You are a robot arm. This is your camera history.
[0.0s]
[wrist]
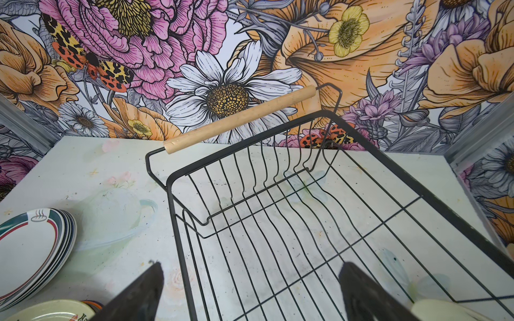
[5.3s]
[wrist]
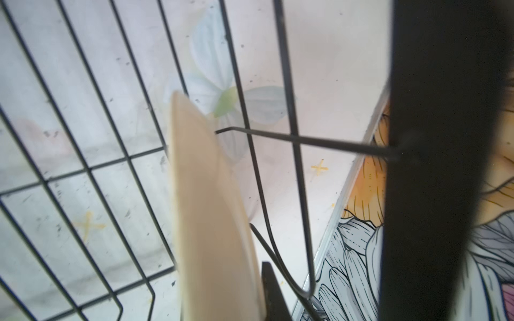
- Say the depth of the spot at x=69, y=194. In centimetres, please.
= 14.3
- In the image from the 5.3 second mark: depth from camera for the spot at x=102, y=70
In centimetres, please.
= 13.0
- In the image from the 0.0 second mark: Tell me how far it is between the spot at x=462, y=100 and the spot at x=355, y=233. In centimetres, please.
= 33.0
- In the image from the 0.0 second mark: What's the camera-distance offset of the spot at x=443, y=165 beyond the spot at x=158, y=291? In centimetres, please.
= 34.4
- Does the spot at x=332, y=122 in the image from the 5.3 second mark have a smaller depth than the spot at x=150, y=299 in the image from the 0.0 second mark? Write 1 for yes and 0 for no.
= 0
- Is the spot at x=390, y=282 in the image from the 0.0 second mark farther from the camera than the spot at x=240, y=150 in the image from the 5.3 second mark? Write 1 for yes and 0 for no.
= 1
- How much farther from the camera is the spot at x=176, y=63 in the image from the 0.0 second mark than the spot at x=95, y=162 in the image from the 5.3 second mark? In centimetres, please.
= 22.1
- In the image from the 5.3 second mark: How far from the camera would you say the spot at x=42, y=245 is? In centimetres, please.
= 14.7
